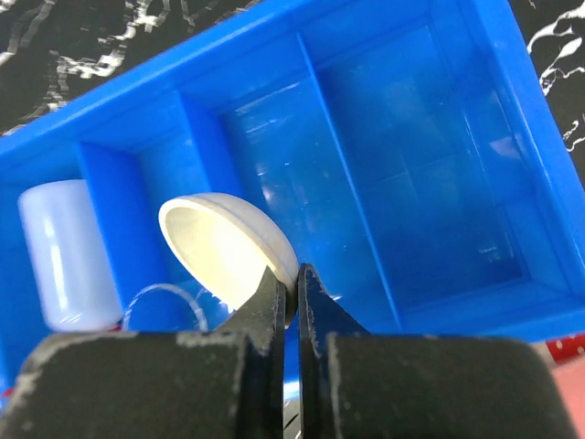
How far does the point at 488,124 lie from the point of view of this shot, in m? Around 0.199 metres
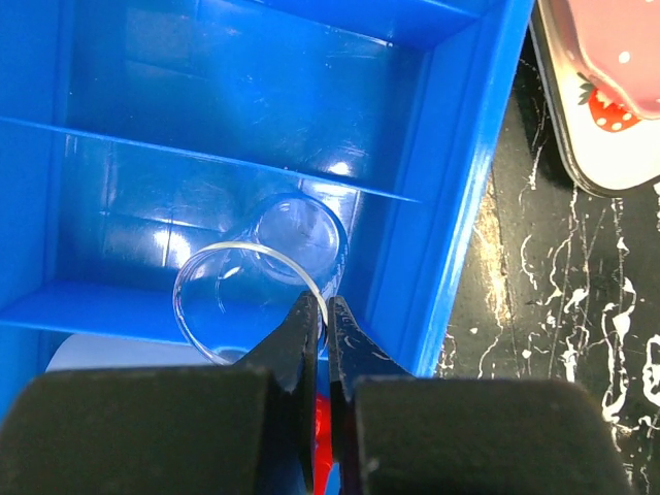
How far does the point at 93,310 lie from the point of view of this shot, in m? Around 0.189 metres
